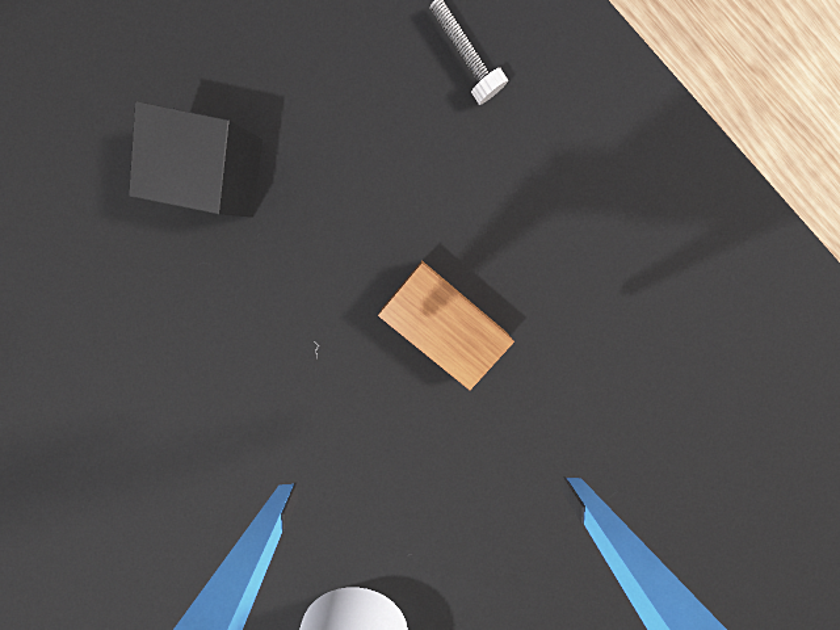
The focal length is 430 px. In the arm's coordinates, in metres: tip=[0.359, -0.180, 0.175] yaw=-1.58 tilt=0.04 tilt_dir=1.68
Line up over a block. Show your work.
Block: at (445, 326)
Going straight down, the gripper lands at: (427, 367)
Offset right in the image ≈ 0.011 m
Offset up in the image ≈ 0.032 m
Image right, in the arm's axes = (cos(yaw), sin(yaw)) = (cos(-1.58), sin(-1.58)) = (-0.009, -1.000)
Image up, in the arm's axes = (-sin(yaw), cos(yaw)) = (1.000, -0.009)
Move = offset right · image right + offset up · image up = 0.011 · (-0.009, -1.000) + 0.032 · (1.000, -0.009) = (0.032, -0.011) m
Goal = tip + move = (0.359, -0.180) + (0.032, -0.011) = (0.391, -0.191) m
Distance to move = √(0.032² + (-0.011)²) = 0.034 m
Lined up before the move (within 0.02 m)? 0.034 ≥ 0.02, so no
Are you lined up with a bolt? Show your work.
Bolt: at (469, 55)
Going straight down, the gripper lands at: (427, 367)
Offset right in the image ≈ 0.023 m
Offset up in the image ≈ 0.178 m
Image right, in the arm's axes = (cos(yaw), sin(yaw)) = (cos(-1.58), sin(-1.58)) = (-0.009, -1.000)
Image up, in the arm's axes = (-sin(yaw), cos(yaw)) = (1.000, -0.009)
Move = offset right · image right + offset up · image up = 0.023 · (-0.009, -1.000) + 0.178 · (1.000, -0.009) = (0.178, -0.025) m
Goal = tip + move = (0.359, -0.180) + (0.178, -0.025) = (0.537, -0.205) m
Distance to move = √(0.178² + (-0.025)²) = 0.180 m
Lined up (within 0.02 m)? 0.180 ≥ 0.02, so no
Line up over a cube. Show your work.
Cube: at (193, 160)
Going straight down, the gripper lands at: (427, 367)
Offset right in the image ≈ -0.114 m
Offset up in the image ≈ 0.121 m
Image right, in the arm's axes = (cos(yaw), sin(yaw)) = (cos(-1.58), sin(-1.58)) = (-0.009, -1.000)
Image up, in the arm's axes = (-sin(yaw), cos(yaw)) = (1.000, -0.009)
Move = offset right · image right + offset up · image up = -0.114 · (-0.009, -1.000) + 0.121 · (1.000, -0.009) = (0.122, 0.113) m
Goal = tip + move = (0.359, -0.180) + (0.122, 0.113) = (0.481, -0.067) m
Distance to move = √(0.122² + 0.113²) = 0.166 m
Lined up before the move (within 0.02 m)? 0.166 ≥ 0.02, so no
